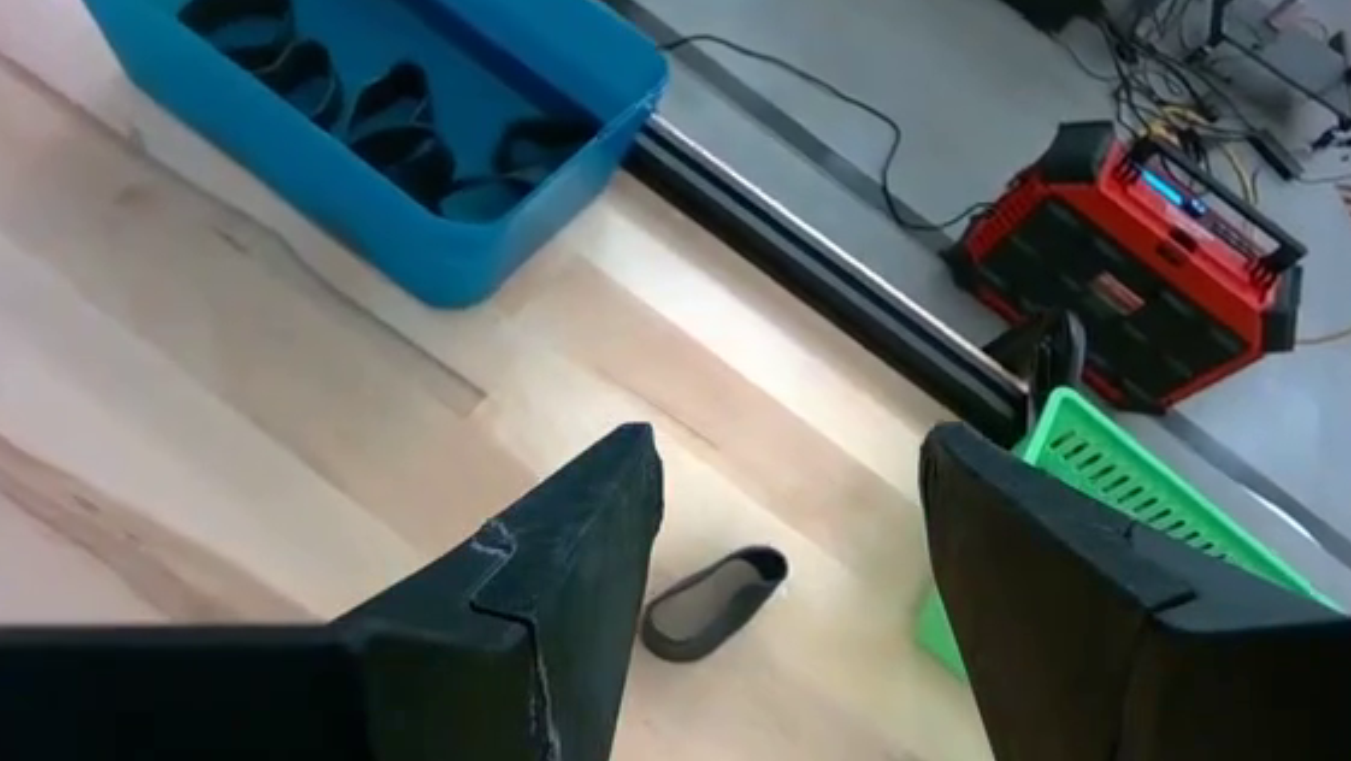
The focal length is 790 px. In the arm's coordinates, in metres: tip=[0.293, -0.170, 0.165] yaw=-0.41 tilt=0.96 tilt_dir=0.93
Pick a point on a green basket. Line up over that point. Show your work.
Green basket: at (1123, 470)
Spot straight below the gripper: (591, 664)
Offset right in the image ≈ 0.202 m
Offset up in the image ≈ 0.076 m
Image right, in the arm's axes = (cos(yaw), sin(yaw)) = (cos(-0.41), sin(-0.41)) = (0.917, -0.399)
Image up, in the arm's axes = (-sin(yaw), cos(yaw)) = (0.399, 0.917)
Move = offset right * image right + offset up * image up = 0.202 * (0.917, -0.399) + 0.076 * (0.399, 0.917) = (0.216, -0.011) m
Goal = tip + move = (0.293, -0.170) + (0.216, -0.011) = (0.509, -0.181) m
Length of the move = sqrt(0.216^2 + (-0.011)^2) = 0.216 m
Already lined up (within 0.02 m)? 0.216 >= 0.02, so no
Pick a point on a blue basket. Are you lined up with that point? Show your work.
Blue basket: at (374, 97)
Spot straight below the gripper: (591, 664)
Offset right in the image ≈ -0.110 m
Offset up in the image ≈ 0.201 m
Image right, in the arm's axes = (cos(yaw), sin(yaw)) = (cos(-0.41), sin(-0.41)) = (0.917, -0.399)
Image up, in the arm's axes = (-sin(yaw), cos(yaw)) = (0.399, 0.917)
Move = offset right * image right + offset up * image up = -0.110 * (0.917, -0.399) + 0.201 * (0.399, 0.917) = (-0.021, 0.228) m
Goal = tip + move = (0.293, -0.170) + (-0.021, 0.228) = (0.272, 0.058) m
Length of the move = sqrt((-0.021)^2 + 0.228^2) = 0.229 m
Lined up (within 0.02 m)? 0.229 >= 0.02, so no
